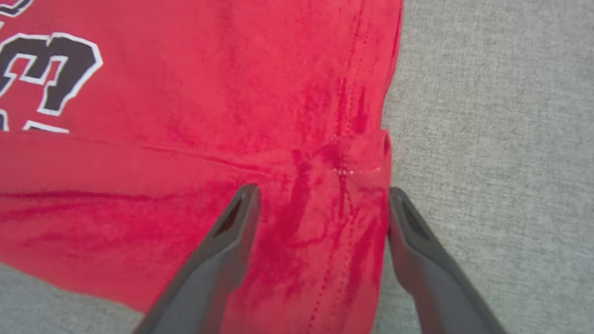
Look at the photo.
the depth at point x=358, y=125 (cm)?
about 12.6 cm
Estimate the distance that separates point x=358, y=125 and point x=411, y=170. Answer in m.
about 0.027 m
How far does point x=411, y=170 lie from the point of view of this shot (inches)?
about 4.8 in
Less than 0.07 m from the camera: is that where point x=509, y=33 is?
no
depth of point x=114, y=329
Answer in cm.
about 12.7 cm
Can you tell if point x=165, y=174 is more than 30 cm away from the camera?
no
